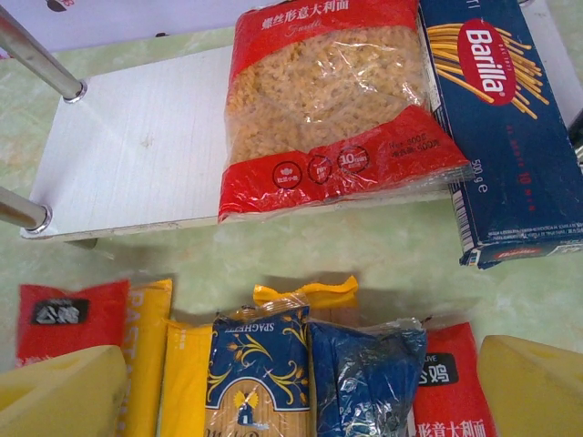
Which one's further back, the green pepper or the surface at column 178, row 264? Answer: Not in frame
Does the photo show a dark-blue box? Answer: Yes
